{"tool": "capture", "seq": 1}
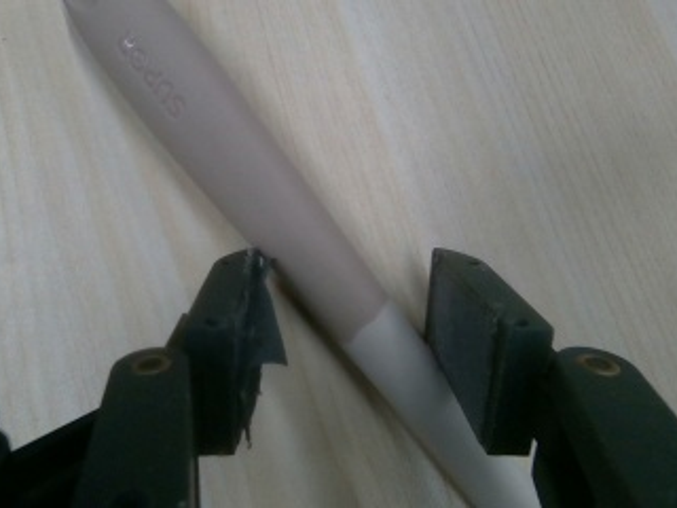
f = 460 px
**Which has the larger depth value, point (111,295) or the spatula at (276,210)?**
point (111,295)

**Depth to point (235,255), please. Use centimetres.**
9.0

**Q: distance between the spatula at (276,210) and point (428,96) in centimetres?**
6.0

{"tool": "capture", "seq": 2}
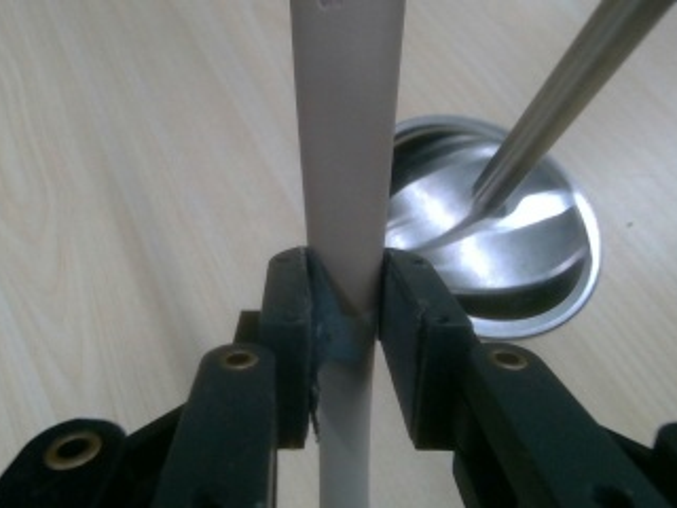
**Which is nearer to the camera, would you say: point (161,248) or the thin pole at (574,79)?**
thin pole at (574,79)

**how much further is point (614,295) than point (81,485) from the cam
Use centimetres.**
21.7

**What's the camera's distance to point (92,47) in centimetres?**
27.7

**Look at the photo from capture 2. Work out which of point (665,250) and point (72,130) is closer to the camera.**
point (72,130)

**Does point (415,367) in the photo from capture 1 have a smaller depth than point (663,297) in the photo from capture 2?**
Yes.

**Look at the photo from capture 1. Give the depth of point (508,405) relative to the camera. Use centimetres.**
7.2

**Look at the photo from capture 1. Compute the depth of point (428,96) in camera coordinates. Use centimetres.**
12.3

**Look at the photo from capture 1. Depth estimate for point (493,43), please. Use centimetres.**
12.7

